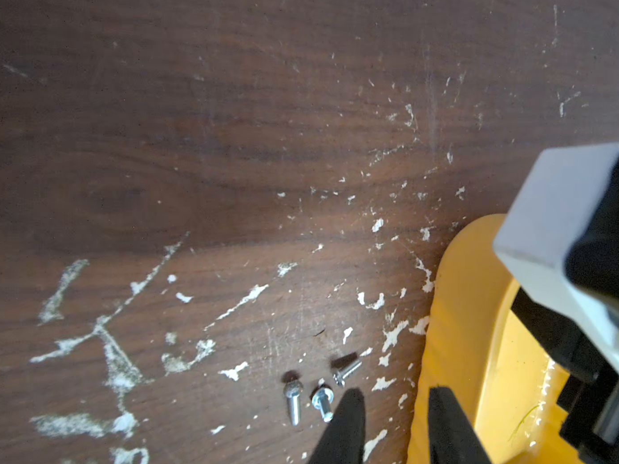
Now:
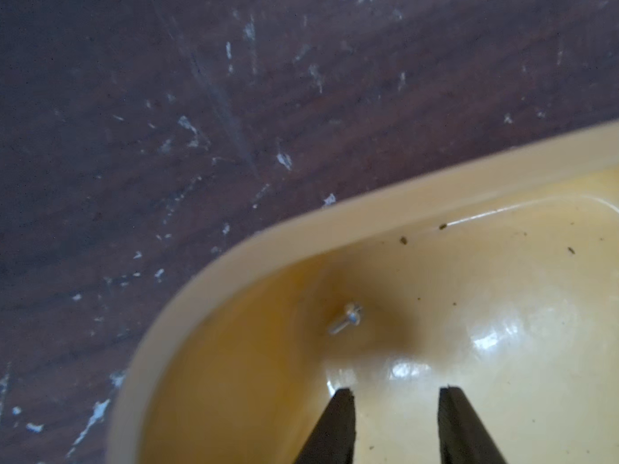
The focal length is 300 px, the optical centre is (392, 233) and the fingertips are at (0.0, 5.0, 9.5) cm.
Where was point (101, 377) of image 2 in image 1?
[270, 264]
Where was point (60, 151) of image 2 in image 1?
[321, 83]
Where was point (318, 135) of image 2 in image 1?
[469, 151]
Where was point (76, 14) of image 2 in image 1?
[376, 5]
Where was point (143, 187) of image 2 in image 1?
[367, 136]
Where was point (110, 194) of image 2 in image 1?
[343, 130]
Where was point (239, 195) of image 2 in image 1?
[420, 167]
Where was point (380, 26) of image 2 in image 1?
[513, 111]
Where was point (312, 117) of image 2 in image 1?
[470, 140]
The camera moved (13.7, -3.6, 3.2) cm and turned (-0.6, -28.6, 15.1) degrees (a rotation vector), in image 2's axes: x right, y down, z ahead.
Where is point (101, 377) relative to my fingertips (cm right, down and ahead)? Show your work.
In image 1: (270, 264)
Lens distortion: small
Corrected for the turn = (270, 264) rotated by (0.6, 28.6, -15.1) degrees = (435, 269)
Disparity in x = 435 - 101 = 334 px
Pixels from centre = 435 - 392 = 43 px
Depth = (focal length × move right - pixels from centre × move ahead) / disparity = (300 × 13.7 - 43 × 3.2) / 334 = (4110 - 137.6) / 334 = 3972.4 / 334 = 11.9 cm
Right of the camera ≈ -11.6 cm
Down from the camera ≈ 5.4 cm
Offset = (right, down, depth) - fingertips = (-11.6, 5.4, 11.9) - (0.0, 5.0, 9.5) = (-11.6, 0.4, 2.4) cm
Between the fingers? no
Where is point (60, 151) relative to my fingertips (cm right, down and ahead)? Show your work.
In image 1: (321, 83)
Lens distortion: small
Corrected for the turn = (321, 83) rotated by (0.6, 28.6, -15.1) degrees = (435, 86)
Disparity in x = 435 - 60 = 375 px
Pixels from centre = 435 - 392 = 43 px
Depth = (focal length × move right - pixels from centre × move ahead) / disparity = (300 × 13.7 - 43 × 3.2) / 375 = (4110 - 137.6) / 375 = 3972.4 / 375 = 10.6 cm
Right of the camera ≈ -11.8 cm
Down from the camera ≈ -2.7 cm
Offset = (right, down, depth) - fingertips = (-11.8, -2.7, 10.6) - (0.0, 5.0, 9.5) = (-11.8, -7.7, 1.1) cm
Between the fingers? no
